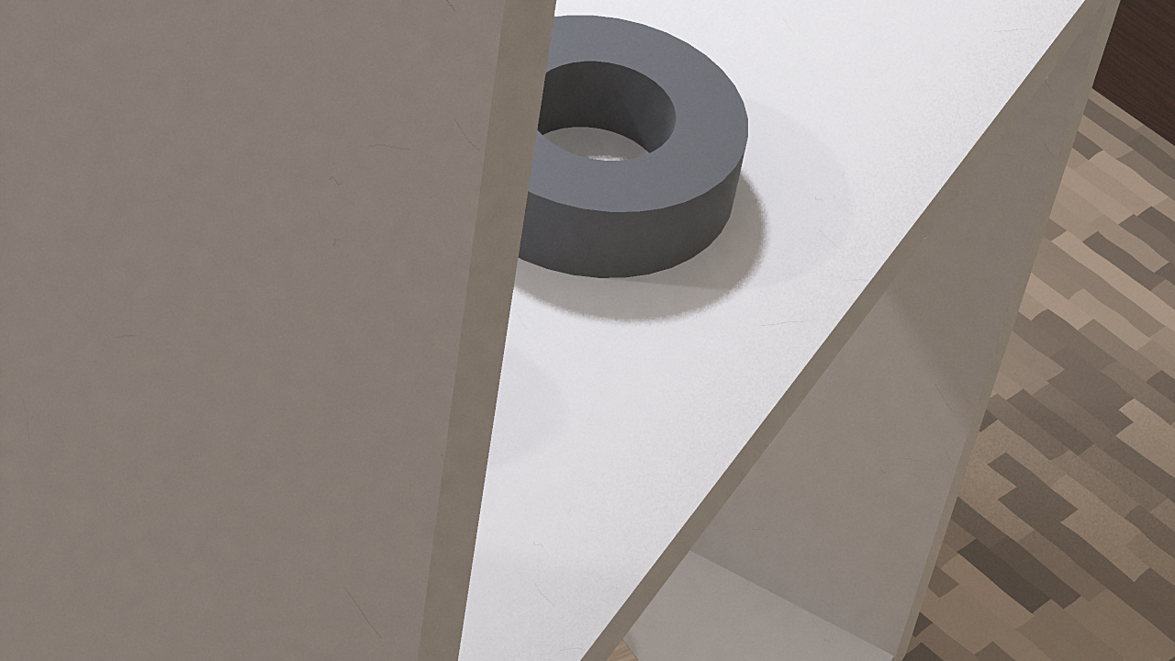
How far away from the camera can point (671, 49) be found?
2.034ft

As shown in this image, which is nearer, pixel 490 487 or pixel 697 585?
pixel 490 487

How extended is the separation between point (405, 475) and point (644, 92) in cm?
22.9

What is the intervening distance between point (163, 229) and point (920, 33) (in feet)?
1.008

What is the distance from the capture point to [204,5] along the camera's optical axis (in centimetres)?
36.5

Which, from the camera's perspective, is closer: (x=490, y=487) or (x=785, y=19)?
(x=490, y=487)

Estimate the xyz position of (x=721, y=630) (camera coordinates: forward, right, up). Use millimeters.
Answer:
(895, 42, -95)

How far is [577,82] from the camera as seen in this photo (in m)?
0.617

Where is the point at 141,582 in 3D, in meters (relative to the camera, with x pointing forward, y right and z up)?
(0.453, -0.071, -0.040)

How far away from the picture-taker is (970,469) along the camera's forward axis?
3.208 feet

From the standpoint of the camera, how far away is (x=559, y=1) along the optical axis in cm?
65.7

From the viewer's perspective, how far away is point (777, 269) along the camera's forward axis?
1.978 ft

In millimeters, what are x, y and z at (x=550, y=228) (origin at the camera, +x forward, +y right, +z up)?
(586, -8, 21)

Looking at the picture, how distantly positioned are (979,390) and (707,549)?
0.447 feet

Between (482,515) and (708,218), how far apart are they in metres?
0.091

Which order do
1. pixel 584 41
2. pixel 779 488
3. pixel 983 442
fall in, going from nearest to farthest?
pixel 584 41 → pixel 779 488 → pixel 983 442

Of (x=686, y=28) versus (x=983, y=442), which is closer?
(x=686, y=28)

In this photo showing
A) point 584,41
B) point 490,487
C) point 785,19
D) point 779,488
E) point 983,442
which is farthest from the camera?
point 983,442

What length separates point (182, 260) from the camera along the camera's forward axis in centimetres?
39.9

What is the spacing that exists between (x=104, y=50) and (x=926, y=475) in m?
0.496

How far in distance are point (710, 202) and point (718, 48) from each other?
71mm

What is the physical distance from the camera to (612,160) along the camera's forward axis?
62.1 cm

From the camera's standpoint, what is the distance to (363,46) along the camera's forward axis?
35.4cm
